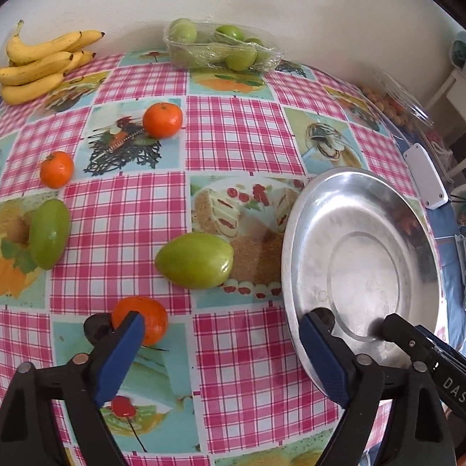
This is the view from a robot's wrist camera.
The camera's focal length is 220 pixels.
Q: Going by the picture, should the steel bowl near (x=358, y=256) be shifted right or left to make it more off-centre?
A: Right
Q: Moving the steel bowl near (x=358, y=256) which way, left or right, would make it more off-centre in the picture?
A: Right
